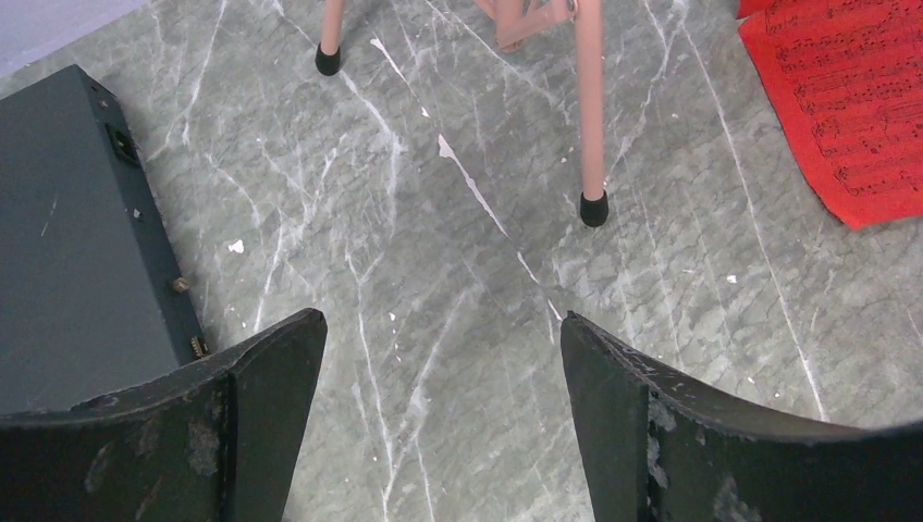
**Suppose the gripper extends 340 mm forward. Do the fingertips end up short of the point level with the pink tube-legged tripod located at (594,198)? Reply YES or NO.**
NO.

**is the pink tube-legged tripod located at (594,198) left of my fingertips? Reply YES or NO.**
NO.

